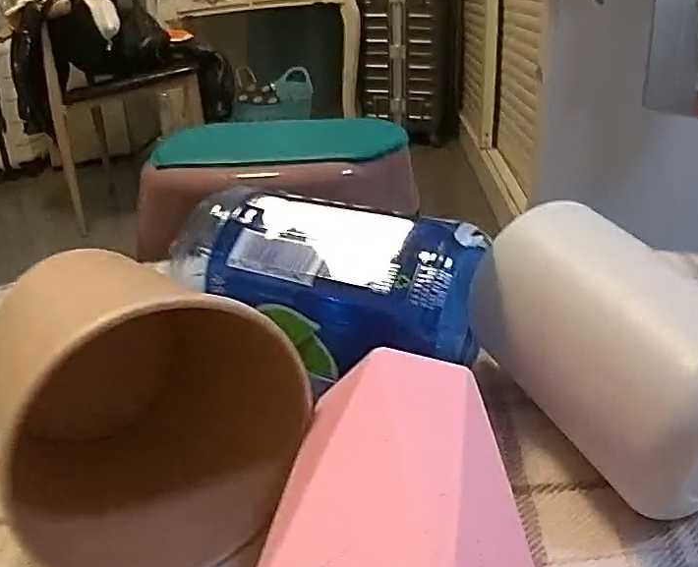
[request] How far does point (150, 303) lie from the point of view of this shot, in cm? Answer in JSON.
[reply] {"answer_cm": 13.1}
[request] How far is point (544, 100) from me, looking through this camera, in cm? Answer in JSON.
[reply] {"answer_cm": 106.6}
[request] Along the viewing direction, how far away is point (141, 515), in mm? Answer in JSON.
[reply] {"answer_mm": 175}
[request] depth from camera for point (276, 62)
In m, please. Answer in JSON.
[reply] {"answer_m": 2.369}
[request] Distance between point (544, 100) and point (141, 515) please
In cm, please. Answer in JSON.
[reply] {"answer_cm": 107.5}
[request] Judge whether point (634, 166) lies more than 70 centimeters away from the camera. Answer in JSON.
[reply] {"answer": true}
